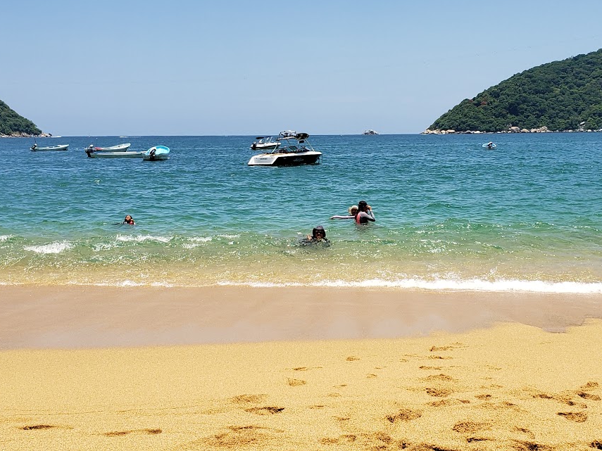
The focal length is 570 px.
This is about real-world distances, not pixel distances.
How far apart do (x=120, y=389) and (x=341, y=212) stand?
1494 cm

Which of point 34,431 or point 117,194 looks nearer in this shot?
point 34,431

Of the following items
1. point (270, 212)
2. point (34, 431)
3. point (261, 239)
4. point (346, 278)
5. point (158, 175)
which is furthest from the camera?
point (158, 175)

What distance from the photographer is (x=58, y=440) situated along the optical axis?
4.32 m

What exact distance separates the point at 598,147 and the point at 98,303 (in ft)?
261

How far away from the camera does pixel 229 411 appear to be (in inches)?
189

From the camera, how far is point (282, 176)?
38.2 meters

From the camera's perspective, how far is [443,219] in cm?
1737

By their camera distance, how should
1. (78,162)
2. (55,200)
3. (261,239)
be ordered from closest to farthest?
(261,239)
(55,200)
(78,162)

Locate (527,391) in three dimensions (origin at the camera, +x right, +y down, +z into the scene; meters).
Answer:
(2.00, 1.47, 4.92)

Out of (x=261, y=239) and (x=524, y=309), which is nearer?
(x=524, y=309)

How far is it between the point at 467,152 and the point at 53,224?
6441 centimetres

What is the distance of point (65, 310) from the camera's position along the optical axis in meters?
8.89

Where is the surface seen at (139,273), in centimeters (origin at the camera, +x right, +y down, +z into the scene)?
(-313, 93, 1155)

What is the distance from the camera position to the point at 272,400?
197 inches

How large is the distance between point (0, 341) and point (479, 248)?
962cm

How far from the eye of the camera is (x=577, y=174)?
3408 cm

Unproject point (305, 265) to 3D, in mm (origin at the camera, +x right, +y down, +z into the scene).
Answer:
(107, 811, 11655)

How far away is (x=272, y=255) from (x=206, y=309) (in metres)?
4.19

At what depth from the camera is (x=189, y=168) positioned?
50920 millimetres

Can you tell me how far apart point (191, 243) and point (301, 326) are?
7340 millimetres

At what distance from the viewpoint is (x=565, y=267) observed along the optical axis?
10.8 metres

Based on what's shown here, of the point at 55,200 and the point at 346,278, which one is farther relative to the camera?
the point at 55,200
